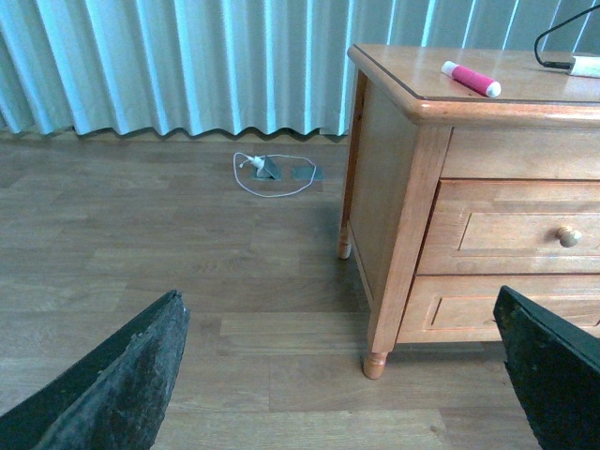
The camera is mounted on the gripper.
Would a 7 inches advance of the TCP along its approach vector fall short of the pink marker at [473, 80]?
Yes.
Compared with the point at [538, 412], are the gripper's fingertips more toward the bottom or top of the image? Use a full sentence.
The gripper's fingertips are closer to the top edge than the point at [538, 412].
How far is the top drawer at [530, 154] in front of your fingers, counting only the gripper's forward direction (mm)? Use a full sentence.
Only counting the approach direction, the top drawer at [530, 154] is forward of the fingertip plane by 338 millimetres.
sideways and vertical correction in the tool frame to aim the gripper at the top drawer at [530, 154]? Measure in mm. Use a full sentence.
Aligning the claw with the top drawer at [530, 154] in the gripper frame takes 259 millimetres to the right and 69 millimetres down.
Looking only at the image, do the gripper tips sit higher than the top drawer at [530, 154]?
No.
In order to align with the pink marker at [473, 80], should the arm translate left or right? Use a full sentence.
With respect to the fingers, the pink marker at [473, 80] is located on the right.
